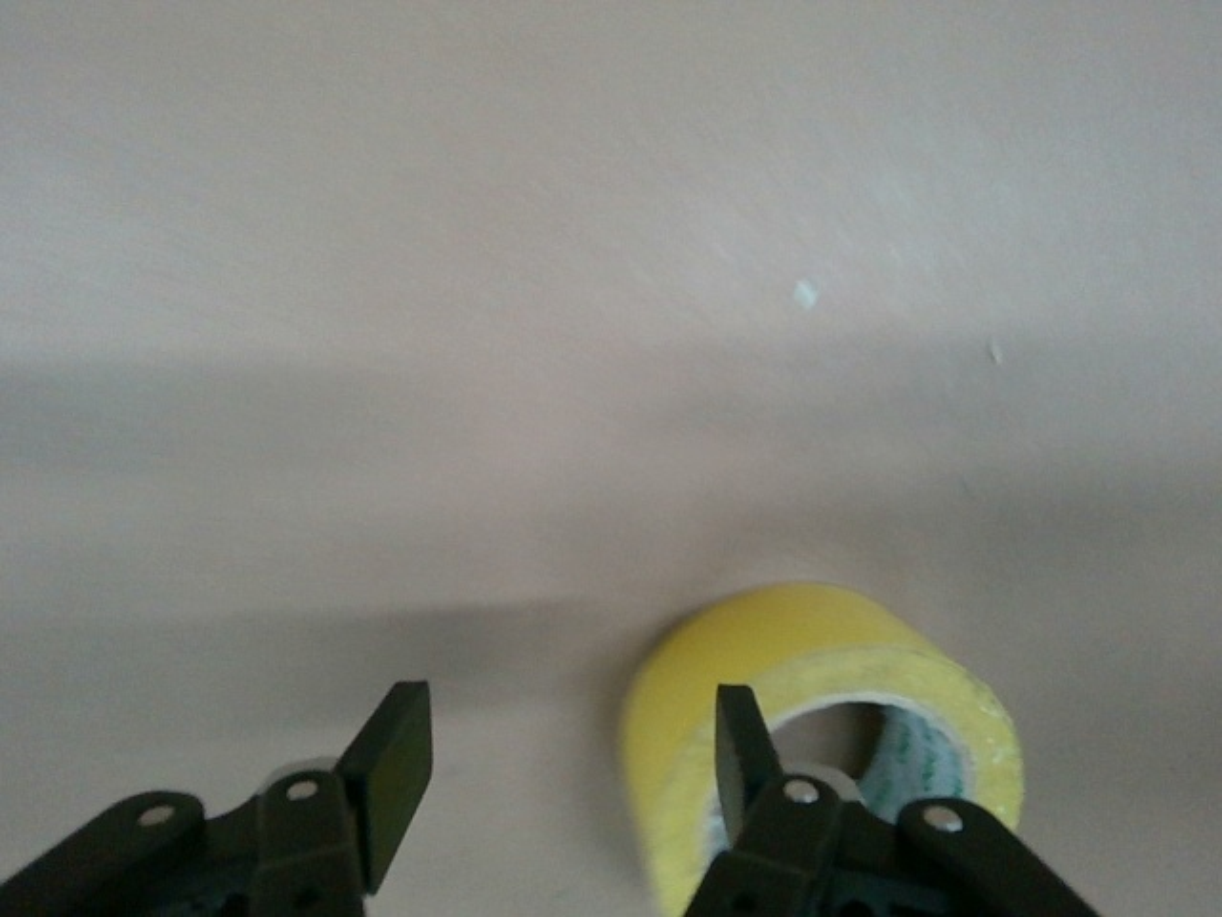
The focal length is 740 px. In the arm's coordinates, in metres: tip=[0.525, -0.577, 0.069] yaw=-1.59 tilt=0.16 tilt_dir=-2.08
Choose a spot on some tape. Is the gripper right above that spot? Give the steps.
Tape: at (812, 644)
Going straight down, the gripper lands at: (553, 633)
Offset right in the image ≈ 0.065 m
Offset up in the image ≈ 0.010 m
Image right, in the arm's axes = (cos(yaw), sin(yaw)) = (cos(-1.59), sin(-1.59)) = (-0.019, -1.000)
Image up, in the arm's axes = (-sin(yaw), cos(yaw)) = (1.000, -0.019)
Move = offset right × image right + offset up × image up = 0.065 × (-0.019, -1.000) + 0.010 × (1.000, -0.019) = (0.009, -0.065) m
Goal = tip + move = (0.525, -0.577) + (0.009, -0.065) = (0.534, -0.642) m
Length of the move = √(0.009² + (-0.065)²) = 0.066 m
Lined up (within 0.02 m)? 0.066 ≥ 0.02, so no
